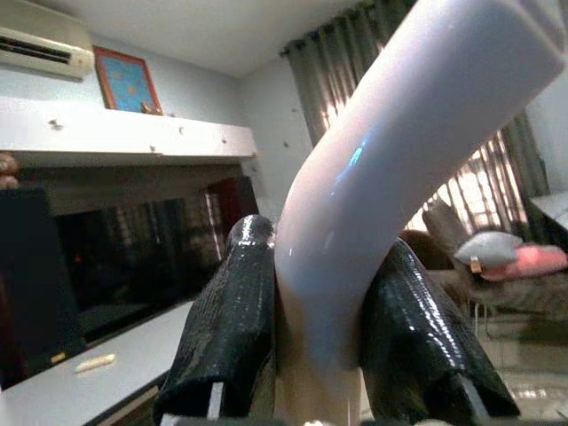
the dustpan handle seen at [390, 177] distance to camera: 2.4 inches.
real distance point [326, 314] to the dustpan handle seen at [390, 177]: 1.1 inches.
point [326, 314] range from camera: 2.6 inches.
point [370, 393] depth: 2.6 inches.
